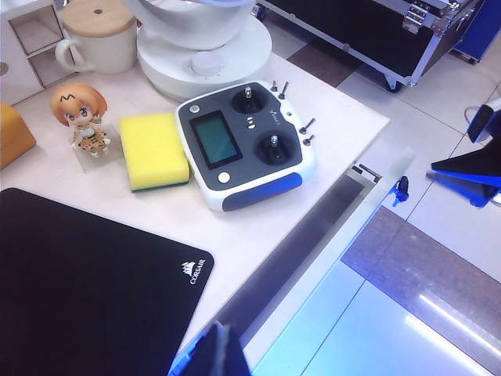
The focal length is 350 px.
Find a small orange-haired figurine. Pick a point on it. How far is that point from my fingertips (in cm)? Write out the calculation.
Where the fingertips would meet: pixel (222, 331), depth ≈ 9.5 cm
Small orange-haired figurine: pixel (79, 106), depth ≈ 40.0 cm
Forward = object depth − fingertip depth = 40.0 − 9.5 = 30.5 cm
Right of the fingertips ≈ -19.0 cm
Down from the fingertips ≈ -13.1 cm
Total distance = √(forward² + right² + down²) = √(30.5² + (-19.0)² + (-13.1)²) = 38.2 cm
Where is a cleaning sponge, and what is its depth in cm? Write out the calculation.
Position in the image: (157, 164)
Opposite edges: (124, 155), (181, 146)
Size in pixels = √((181 − 124)² + (155 − 146)²) = 58 px
True size ≈ 6.8 cm
Distance from the camera = focal length × true size ÷ size in pixels = 350 × 6.8 ÷ 58 = 41.0 cm
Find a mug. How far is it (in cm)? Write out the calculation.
Position in the image: (106, 55)
Opposite edges: (55, 58), (135, 46)
Size in pixels = √((135 − 55)² + (58 − 46)²) = 81 px
True size ≈ 11.2 cm
Distance from the camera = focal length × true size ÷ size in pixels = 350 × 11.2 ÷ 81 = 48.4 cm
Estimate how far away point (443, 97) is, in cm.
181.1
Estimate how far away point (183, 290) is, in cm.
37.8
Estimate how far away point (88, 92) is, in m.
0.406
